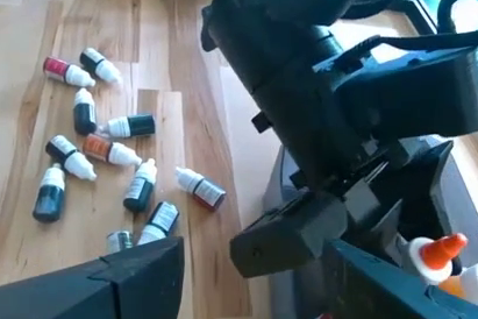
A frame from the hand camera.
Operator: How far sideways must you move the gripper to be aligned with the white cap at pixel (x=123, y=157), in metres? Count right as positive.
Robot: -0.093
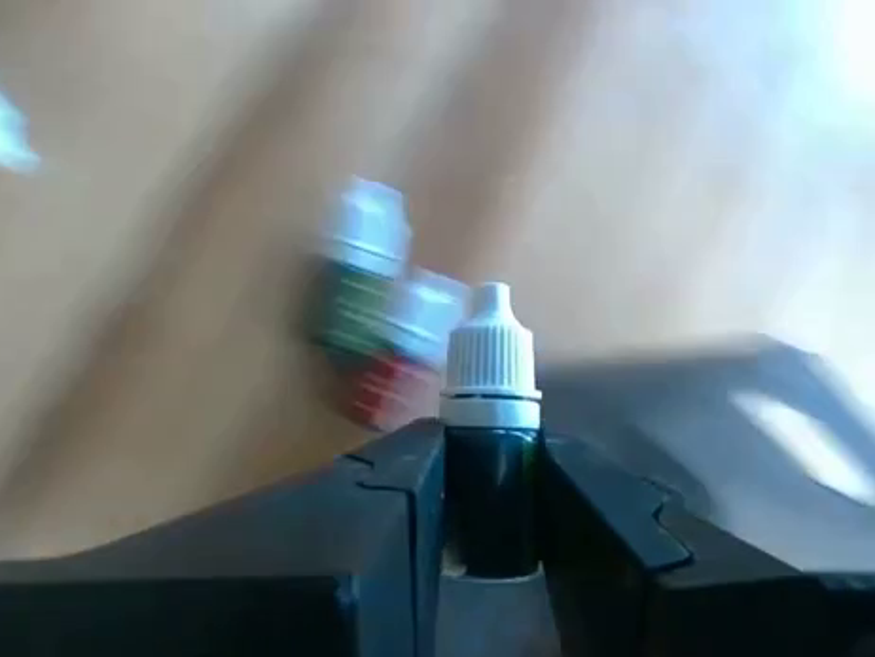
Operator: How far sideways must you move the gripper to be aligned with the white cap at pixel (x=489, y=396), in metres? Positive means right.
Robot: -0.002
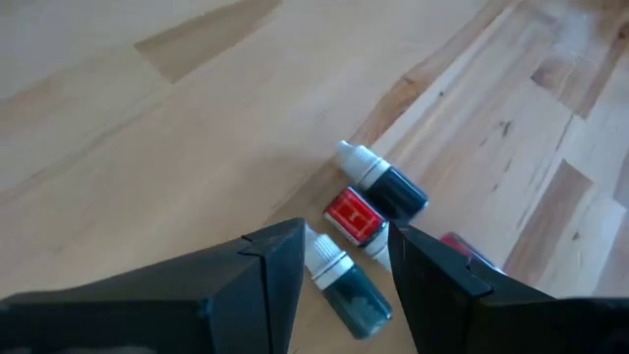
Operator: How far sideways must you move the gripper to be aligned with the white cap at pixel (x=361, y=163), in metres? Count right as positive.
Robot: 0.008
